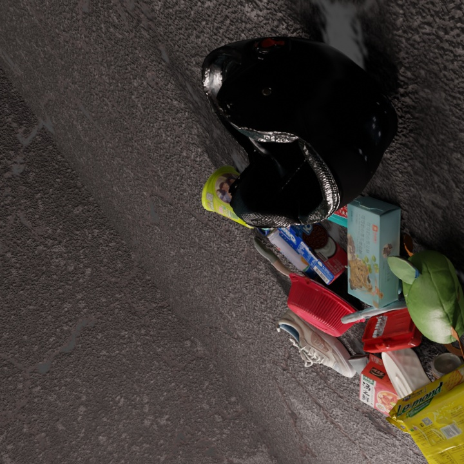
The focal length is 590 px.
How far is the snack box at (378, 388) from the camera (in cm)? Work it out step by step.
Opposite edges: (377, 357), (378, 411)
Actual size: about 12.1 cm
Size in the image = sqrt((378 - 377)^2 + (411 - 357)^2) = 54 px
Depth = focal length * actual size / size in the image = 590 * 12.1 / 54 = 132.2 cm
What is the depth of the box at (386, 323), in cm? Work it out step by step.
Opposite edges: (341, 322), (406, 305)
Actual size: about 12.5 cm
Size in the image = sqrt((406 - 341)^2 + (322 - 305)^2) = 67 px
Depth = focal length * actual size / size in the image = 590 * 12.5 / 67 = 110.1 cm
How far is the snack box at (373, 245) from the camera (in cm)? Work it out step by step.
Opposite edges: (373, 197), (374, 307)
Actual size: about 17.9 cm
Size in the image = sqrt((374 - 373)^2 + (307 - 197)^2) = 110 px
Depth = focal length * actual size / size in the image = 590 * 17.9 / 110 = 96.0 cm
